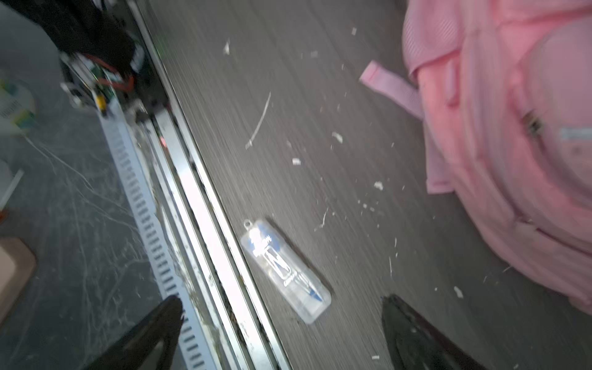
Which way across the photo must the pink strap at (379, 79) be dragged so that it reaches the backpack at (498, 58)? Answer right or left. -> right
If the gripper has to get closer to the backpack at (498, 58), which way should it move vertically in the image, down or up? -> up
In the camera frame, which vertical direction should the end effector take to avoid the pink strap at (379, 79): down or up? -> down
